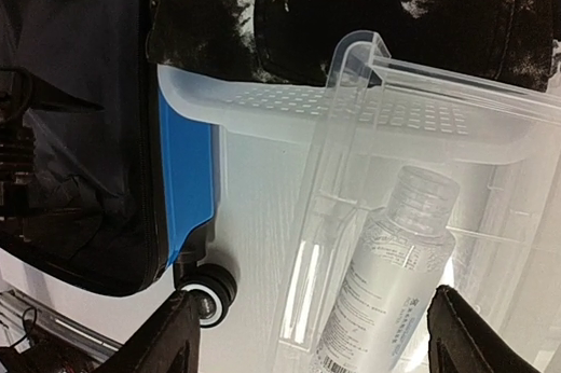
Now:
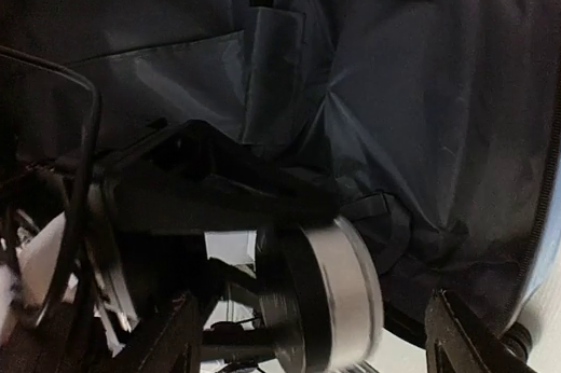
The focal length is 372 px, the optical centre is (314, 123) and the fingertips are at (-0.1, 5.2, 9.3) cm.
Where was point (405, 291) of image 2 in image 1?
[100, 258]
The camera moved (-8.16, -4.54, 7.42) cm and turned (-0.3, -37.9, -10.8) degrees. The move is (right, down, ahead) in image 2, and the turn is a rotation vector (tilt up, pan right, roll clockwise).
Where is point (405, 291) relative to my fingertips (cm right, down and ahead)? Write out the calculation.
In image 1: (100, 258)
Lens distortion: too large to triangulate
Depth by eye ≈ 31.3 cm
Right of the camera ≈ 8.3 cm
Down from the camera ≈ 15.6 cm
From the fingertips = (right, down, depth) - fingertips = (8.3, 15.6, 31.3) - (-0.1, 5.2, 9.3) = (8.4, 10.4, 22.0) cm
Would closing now pinch that exact spot? no
